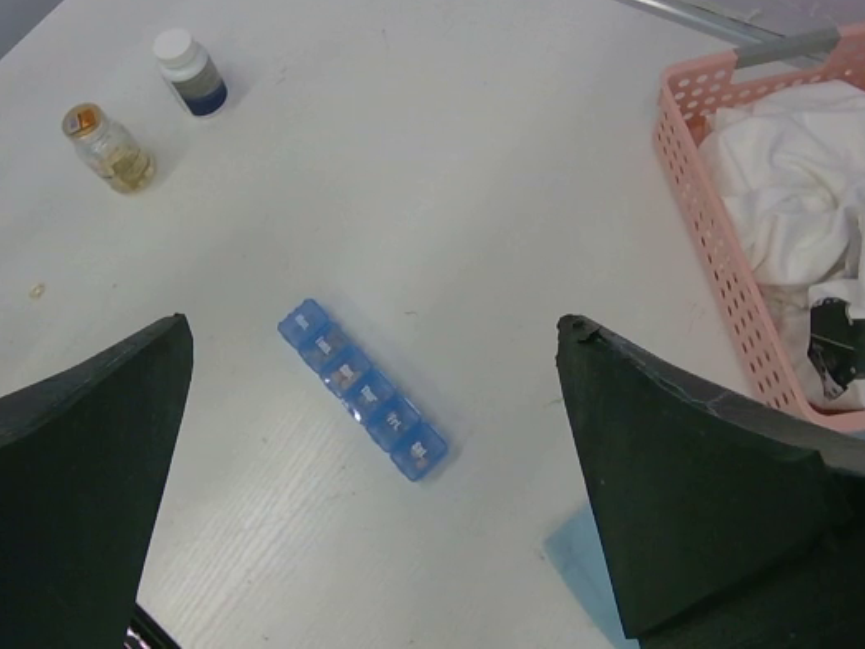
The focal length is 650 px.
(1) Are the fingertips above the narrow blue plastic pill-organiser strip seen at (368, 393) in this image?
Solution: yes
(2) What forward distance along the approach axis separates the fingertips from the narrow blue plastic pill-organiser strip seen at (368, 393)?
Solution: ~5.9 in
